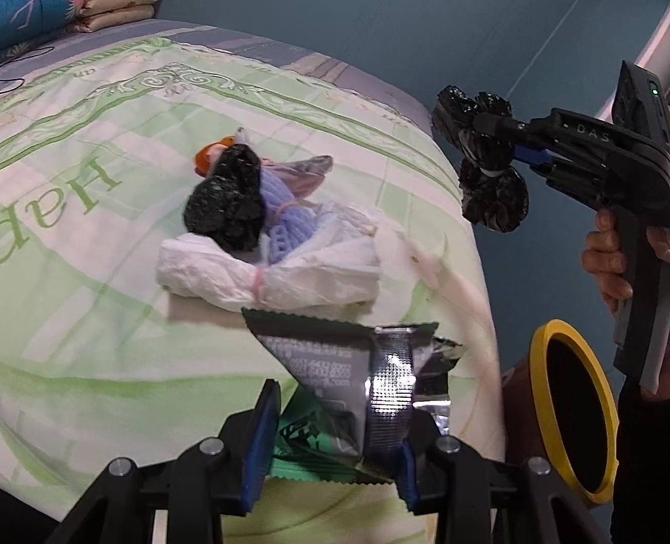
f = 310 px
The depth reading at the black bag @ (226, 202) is 205 millimeters.
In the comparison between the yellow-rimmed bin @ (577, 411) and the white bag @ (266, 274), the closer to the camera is the white bag.
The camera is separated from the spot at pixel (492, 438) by 236 millimeters.
